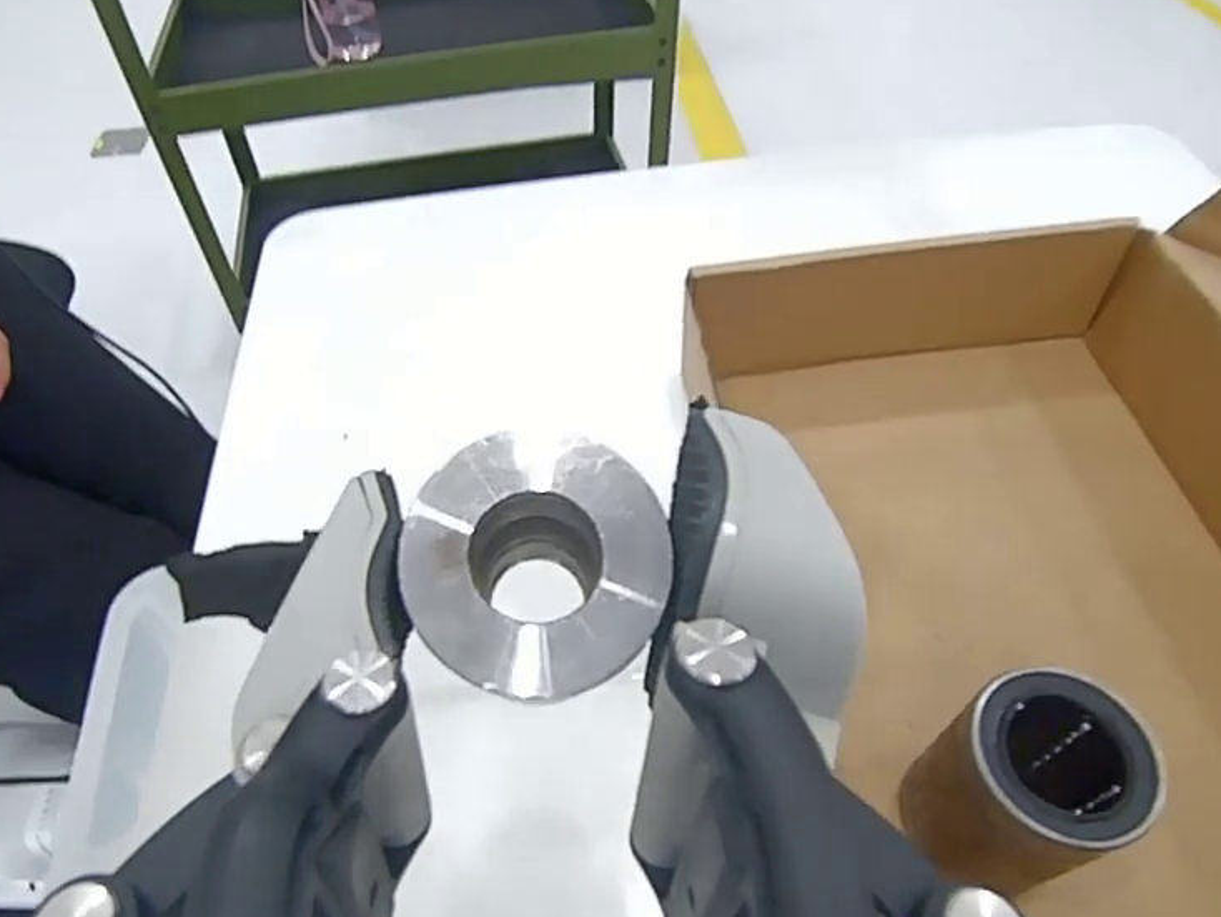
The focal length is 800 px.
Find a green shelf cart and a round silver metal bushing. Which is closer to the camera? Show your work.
Green shelf cart: pixel (506, 17), depth ≈ 104.5 cm
Round silver metal bushing: pixel (566, 481), depth ≈ 11.3 cm
Comparison: 11.3 < 104.5
Closer to the camera: round silver metal bushing
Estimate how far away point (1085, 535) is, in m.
0.32
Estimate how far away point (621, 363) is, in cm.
41.2
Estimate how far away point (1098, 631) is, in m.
0.30
